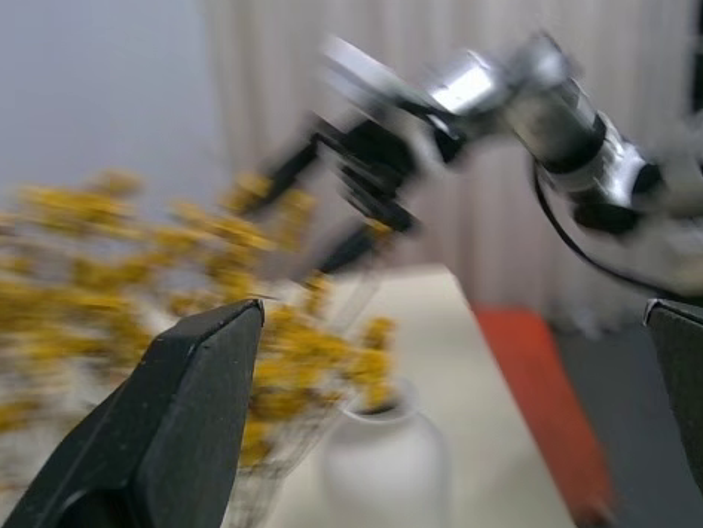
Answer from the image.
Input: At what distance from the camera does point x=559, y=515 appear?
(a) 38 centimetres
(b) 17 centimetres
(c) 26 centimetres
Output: (a) 38 centimetres
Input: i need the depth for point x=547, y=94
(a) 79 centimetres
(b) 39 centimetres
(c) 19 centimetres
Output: (b) 39 centimetres
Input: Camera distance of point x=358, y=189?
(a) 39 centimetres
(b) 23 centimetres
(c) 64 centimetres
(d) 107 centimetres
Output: (a) 39 centimetres
